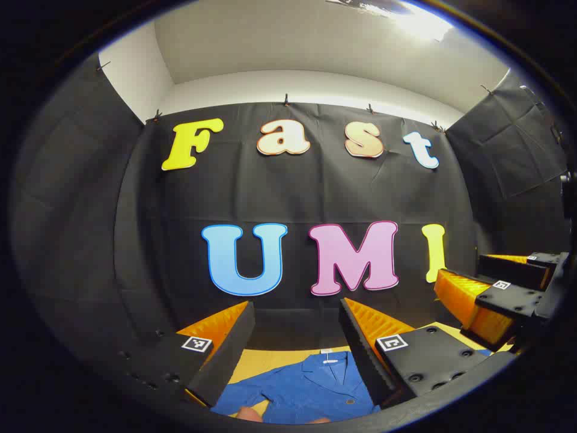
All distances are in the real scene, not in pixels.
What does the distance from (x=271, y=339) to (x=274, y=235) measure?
497mm

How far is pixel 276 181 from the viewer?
30.74 inches

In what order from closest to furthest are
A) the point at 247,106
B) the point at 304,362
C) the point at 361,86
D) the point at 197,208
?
the point at 304,362 < the point at 197,208 < the point at 247,106 < the point at 361,86

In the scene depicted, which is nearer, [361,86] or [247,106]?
[247,106]

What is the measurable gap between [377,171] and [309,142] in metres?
0.359

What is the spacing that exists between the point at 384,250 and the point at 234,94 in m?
1.417

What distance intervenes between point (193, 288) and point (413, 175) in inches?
46.60

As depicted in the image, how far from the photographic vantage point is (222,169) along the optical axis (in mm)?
765

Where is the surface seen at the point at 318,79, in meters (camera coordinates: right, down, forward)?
(0.219, -1.195, 1.110)

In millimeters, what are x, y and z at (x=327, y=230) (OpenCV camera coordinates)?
(150, 59, 732)

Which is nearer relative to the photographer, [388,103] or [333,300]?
[333,300]

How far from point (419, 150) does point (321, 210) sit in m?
0.785

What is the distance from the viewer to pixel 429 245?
723 millimetres

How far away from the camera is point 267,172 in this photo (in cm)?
78.7

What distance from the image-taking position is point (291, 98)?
1076mm

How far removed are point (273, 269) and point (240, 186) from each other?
1.269ft

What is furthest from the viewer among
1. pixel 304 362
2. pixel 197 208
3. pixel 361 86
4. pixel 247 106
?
pixel 361 86

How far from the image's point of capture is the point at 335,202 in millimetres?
768

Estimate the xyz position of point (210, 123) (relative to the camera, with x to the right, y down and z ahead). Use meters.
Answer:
(-0.411, -0.549, 0.835)

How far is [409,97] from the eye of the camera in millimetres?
1196

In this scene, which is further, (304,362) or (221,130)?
(221,130)

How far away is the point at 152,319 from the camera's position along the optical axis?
1.883 ft

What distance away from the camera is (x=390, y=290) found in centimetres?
67.5
